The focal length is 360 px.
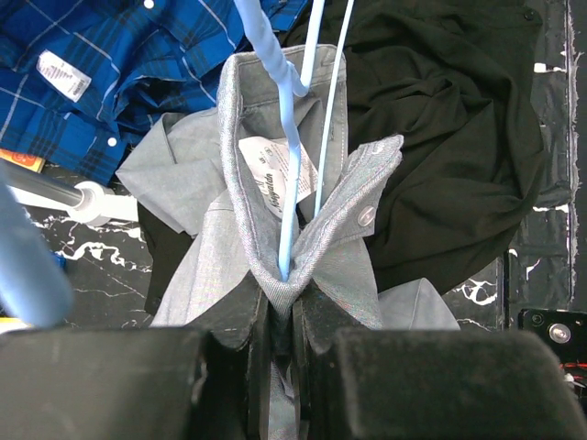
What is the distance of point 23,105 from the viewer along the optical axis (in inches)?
18.96

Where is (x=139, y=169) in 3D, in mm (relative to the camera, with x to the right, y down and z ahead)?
(-168, -61, 410)

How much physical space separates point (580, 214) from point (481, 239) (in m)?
0.131

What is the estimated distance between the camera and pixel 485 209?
34.8 cm

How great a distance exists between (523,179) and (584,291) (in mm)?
149

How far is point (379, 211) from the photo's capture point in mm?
385

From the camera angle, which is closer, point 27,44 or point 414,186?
point 414,186

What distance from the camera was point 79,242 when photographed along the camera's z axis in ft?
1.612

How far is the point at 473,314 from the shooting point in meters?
0.396

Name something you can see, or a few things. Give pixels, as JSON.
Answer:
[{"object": "plain grey button-up shirt", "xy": [275, 229]}, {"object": "white label", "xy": [266, 179]}, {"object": "thin light-blue wire hanger", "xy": [289, 137]}]

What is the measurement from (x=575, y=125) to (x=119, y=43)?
0.545m

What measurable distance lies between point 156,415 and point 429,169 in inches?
15.23

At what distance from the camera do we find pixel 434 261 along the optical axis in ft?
1.255

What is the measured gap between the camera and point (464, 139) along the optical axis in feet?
1.235

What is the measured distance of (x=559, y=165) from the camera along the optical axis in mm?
398

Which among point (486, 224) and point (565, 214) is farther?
point (565, 214)

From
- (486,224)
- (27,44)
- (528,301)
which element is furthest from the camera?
(27,44)

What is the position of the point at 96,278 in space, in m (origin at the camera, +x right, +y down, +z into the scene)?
(-0.256, 0.075, 0.480)
